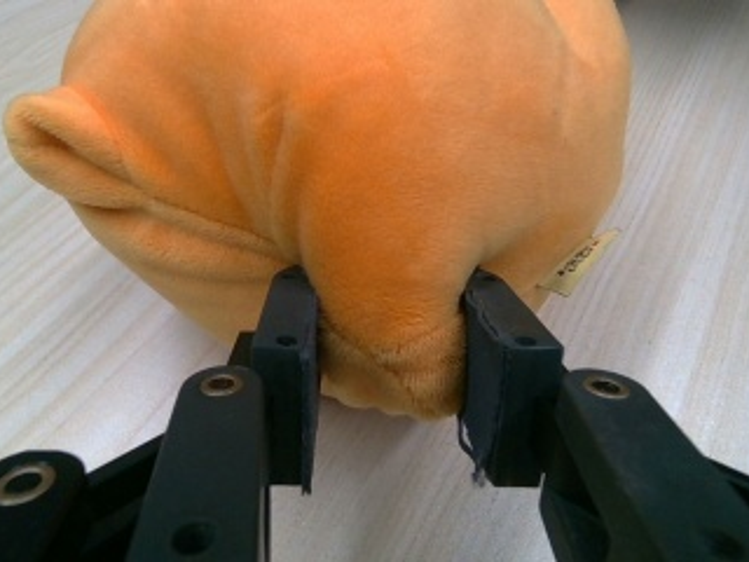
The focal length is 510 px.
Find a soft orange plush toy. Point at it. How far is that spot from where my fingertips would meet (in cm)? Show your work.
Where the fingertips would meet: at (382, 314), depth ~ 11.4 cm
Soft orange plush toy: at (370, 141), depth ~ 7.7 cm
Ahead = object depth - fingertip depth = 7.7 - 11.4 = -3.7 cm
Right of the fingertips ~ -0.5 cm
Down from the fingertips ~ -2.9 cm
Distance = sqrt(ahead**2 + right**2 + down**2) = sqrt((-3.7)**2 + (-0.5)**2 + (-2.9)**2) = 4.7 cm
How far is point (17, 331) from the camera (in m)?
0.17
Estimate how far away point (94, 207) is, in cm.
10.0
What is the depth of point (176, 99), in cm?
8.6
